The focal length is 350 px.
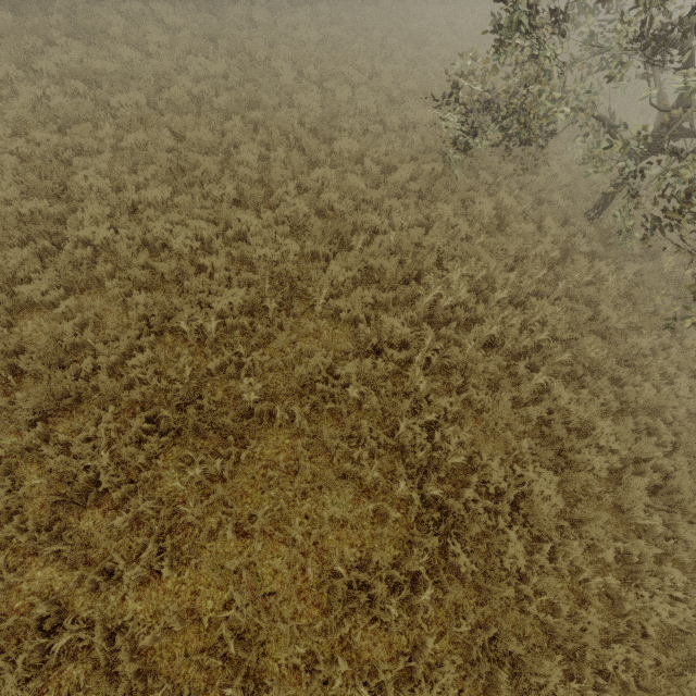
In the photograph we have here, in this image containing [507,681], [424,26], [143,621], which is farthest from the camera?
[424,26]

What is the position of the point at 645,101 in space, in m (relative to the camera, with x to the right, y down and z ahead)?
(14.66, -12.14, 17.16)

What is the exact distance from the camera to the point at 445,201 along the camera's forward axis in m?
9.89

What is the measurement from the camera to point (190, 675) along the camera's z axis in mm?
3943

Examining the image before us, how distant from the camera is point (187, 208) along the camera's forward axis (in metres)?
8.00

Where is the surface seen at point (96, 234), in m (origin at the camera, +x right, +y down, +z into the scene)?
(-4.78, -2.16, 6.60)

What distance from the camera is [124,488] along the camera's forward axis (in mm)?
4582

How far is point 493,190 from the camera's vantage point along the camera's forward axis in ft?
34.8

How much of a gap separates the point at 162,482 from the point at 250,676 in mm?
2571

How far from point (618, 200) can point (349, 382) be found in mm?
11105

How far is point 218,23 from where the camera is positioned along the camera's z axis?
1306 cm

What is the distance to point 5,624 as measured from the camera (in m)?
3.55

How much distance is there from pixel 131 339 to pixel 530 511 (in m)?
6.87

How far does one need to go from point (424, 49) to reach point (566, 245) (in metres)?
13.2

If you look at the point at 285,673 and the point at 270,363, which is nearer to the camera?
the point at 285,673

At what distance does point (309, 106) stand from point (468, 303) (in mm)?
8719

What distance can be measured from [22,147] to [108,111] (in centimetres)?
240

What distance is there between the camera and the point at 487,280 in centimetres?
816

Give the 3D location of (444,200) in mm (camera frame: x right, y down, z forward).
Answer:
(2595, -3973, 9383)

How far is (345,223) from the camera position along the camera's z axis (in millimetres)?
7973

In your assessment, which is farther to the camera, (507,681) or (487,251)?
(487,251)

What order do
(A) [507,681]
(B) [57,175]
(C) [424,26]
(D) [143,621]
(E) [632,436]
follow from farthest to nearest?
(C) [424,26], (B) [57,175], (E) [632,436], (A) [507,681], (D) [143,621]

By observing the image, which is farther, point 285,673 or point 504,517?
point 504,517
